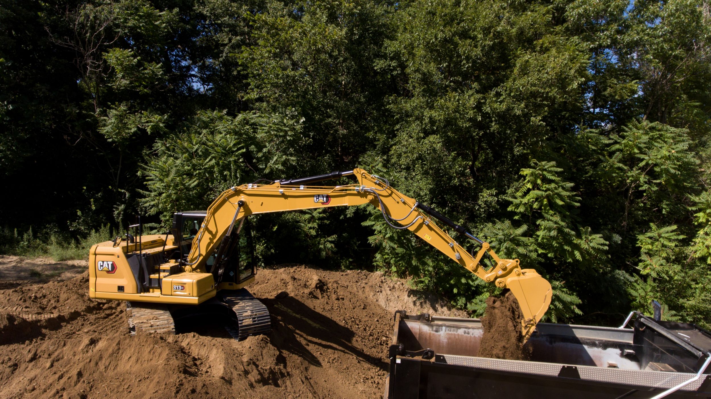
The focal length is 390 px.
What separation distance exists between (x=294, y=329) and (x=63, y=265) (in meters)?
8.47

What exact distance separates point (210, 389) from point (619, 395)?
4899 mm

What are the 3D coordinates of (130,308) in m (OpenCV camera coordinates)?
(-3.93, 1.91, 6.89)

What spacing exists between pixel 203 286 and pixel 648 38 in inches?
566

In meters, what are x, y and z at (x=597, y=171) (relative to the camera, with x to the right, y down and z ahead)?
(6.98, -0.81, 11.39)

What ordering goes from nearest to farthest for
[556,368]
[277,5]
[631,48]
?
[556,368] → [631,48] → [277,5]

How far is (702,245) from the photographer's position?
1002cm

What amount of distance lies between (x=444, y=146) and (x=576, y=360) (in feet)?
19.3

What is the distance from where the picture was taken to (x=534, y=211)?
1026cm

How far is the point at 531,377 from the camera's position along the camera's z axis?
4250 mm

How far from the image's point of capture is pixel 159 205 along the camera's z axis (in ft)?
37.4

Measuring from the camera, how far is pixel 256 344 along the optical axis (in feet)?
20.4

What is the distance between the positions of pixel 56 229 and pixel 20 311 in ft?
26.9

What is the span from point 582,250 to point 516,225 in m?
1.58

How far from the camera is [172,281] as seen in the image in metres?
6.43

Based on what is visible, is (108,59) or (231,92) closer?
(108,59)

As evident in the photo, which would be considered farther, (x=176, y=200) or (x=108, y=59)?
(x=108, y=59)

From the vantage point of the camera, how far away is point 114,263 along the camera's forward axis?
22.1 feet

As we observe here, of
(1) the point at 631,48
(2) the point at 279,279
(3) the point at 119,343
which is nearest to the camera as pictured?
(3) the point at 119,343

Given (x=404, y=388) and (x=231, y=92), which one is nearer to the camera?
(x=404, y=388)

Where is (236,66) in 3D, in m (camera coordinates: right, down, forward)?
(-5.39, -6.01, 17.88)

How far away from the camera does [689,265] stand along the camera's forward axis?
10.3 metres

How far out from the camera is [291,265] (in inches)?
464
